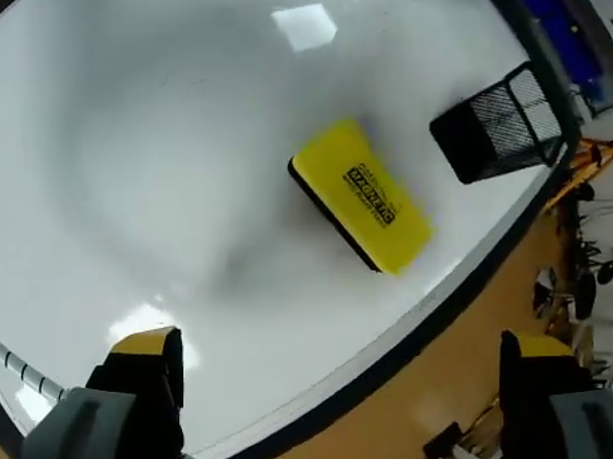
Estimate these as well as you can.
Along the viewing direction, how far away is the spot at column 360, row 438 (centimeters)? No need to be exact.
100

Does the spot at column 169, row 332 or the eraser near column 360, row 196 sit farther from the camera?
eraser near column 360, row 196

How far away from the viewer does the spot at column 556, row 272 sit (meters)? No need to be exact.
1.47

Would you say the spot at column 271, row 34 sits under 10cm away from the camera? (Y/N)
N.

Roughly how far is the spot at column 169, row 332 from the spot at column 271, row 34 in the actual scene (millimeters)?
231

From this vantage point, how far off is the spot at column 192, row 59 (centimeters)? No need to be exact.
18

